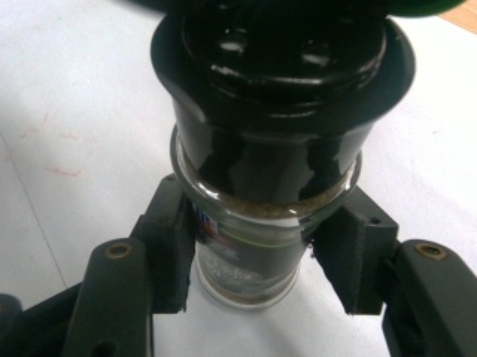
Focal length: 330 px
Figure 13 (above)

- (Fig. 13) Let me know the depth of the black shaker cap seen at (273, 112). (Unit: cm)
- Its depth is about 4.3 centimeters.
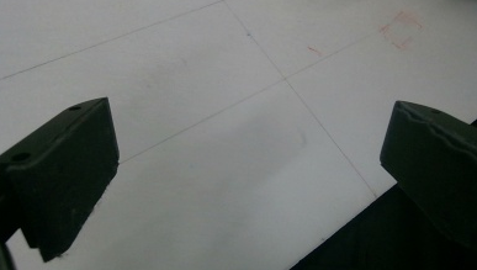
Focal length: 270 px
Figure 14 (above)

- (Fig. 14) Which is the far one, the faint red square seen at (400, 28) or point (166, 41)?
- That would be the faint red square seen at (400, 28).
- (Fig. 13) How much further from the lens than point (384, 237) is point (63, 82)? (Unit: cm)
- It's 12.5 centimeters farther away.
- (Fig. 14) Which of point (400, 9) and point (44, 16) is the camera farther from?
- Point (400, 9) is further away.
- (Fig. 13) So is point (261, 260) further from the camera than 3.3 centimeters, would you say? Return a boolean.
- true
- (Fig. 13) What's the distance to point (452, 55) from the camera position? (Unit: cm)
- Its depth is about 21.8 centimeters.
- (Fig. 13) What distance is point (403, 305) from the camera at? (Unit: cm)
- I'd estimate 6.6 centimeters.
